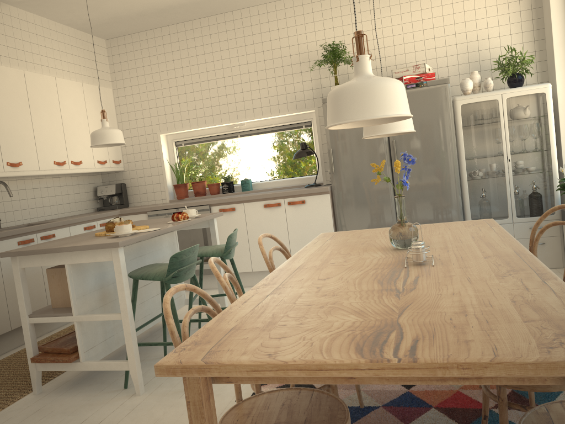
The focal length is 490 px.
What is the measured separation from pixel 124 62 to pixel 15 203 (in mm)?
2070

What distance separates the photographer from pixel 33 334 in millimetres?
2875

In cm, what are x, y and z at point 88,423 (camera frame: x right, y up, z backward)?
(-97, -107, -245)

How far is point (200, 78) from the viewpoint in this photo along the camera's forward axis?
5.44m

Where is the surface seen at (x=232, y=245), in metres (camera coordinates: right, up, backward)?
(-0.35, -0.26, -3.40)

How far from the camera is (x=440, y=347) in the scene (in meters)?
0.93

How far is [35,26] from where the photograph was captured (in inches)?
183

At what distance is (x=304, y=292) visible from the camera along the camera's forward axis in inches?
57.7

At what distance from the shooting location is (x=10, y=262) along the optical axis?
151 inches

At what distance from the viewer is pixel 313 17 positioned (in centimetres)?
503

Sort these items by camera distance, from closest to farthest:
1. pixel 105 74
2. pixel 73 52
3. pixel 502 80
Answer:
1. pixel 502 80
2. pixel 73 52
3. pixel 105 74

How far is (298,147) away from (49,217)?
8.87 ft

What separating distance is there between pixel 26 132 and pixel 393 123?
3.67 m

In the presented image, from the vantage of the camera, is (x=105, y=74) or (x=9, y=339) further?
(x=105, y=74)

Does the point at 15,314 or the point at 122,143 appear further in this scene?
the point at 15,314

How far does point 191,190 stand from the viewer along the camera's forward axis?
5.78 metres

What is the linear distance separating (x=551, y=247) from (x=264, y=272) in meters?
2.62

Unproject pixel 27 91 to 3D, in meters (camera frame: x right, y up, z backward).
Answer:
(-2.33, 1.06, -4.47)

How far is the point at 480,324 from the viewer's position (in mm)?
1018

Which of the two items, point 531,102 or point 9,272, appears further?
point 531,102

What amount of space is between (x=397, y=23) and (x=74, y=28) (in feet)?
11.0

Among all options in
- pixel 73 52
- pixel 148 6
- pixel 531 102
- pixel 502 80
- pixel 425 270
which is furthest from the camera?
pixel 73 52

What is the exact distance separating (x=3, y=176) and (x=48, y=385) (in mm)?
1982
